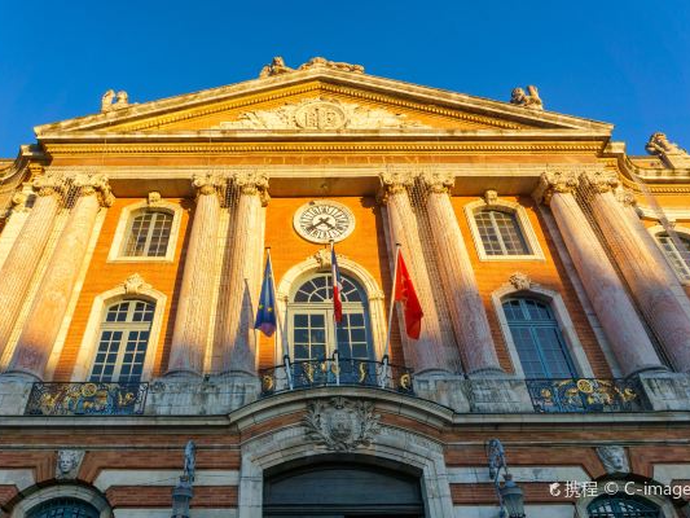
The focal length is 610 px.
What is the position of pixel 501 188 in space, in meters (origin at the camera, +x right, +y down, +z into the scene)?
(4.89, -2.21, 19.11)

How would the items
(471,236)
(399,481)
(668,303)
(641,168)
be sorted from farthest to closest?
(641,168)
(471,236)
(668,303)
(399,481)

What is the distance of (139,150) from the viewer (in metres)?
18.8

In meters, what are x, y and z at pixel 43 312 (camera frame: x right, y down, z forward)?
(-7.16, 1.27, 14.22)

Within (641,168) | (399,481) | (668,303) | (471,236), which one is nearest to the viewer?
(399,481)

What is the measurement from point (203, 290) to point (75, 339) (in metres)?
3.36

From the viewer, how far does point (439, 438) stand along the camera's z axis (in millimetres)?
12259

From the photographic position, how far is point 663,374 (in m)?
13.6

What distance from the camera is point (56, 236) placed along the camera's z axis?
54.4 ft

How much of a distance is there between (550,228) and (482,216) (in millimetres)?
2049

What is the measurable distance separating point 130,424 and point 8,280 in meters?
5.67

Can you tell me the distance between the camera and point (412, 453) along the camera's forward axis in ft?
39.3

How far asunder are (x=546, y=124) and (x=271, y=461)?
13942 mm

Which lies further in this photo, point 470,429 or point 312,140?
point 312,140

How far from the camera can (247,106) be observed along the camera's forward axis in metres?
20.4

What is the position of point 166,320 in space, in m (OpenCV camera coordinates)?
(-4.54, 1.56, 15.31)

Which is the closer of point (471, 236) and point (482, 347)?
point (482, 347)

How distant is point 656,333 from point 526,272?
3550mm

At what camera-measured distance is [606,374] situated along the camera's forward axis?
14617 millimetres

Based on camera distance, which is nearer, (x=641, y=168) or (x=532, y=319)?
(x=532, y=319)

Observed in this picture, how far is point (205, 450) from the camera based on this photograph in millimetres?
11961

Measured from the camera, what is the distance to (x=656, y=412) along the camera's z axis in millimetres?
12550

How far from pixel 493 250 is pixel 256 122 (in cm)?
864
